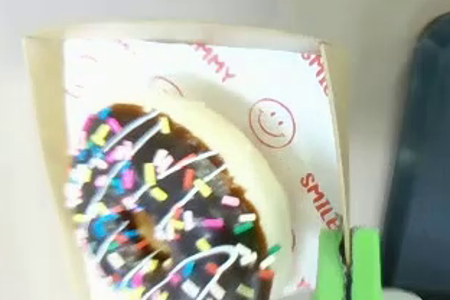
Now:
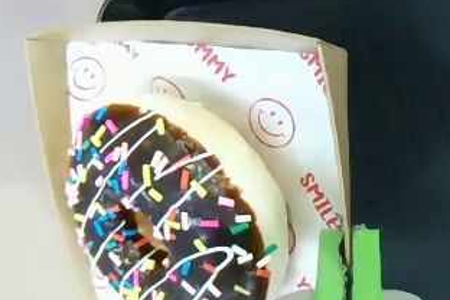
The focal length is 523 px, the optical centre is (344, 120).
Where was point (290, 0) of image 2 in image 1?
out of view
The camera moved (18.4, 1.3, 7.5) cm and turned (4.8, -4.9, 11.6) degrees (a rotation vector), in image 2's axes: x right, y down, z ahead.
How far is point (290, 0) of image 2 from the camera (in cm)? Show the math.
Match in image 1: out of view, so can't triangulate
Estimated depth ≈ 24.5 cm
